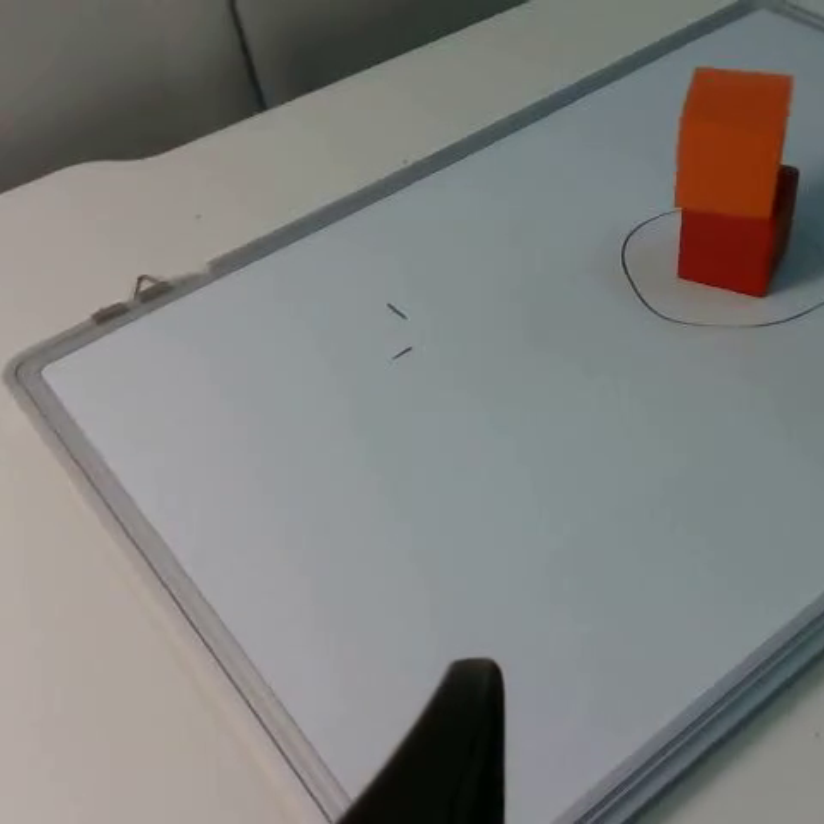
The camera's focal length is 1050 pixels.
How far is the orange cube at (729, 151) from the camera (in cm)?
50.6
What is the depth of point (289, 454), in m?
0.514
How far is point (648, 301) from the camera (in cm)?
57.4
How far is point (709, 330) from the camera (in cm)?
55.7
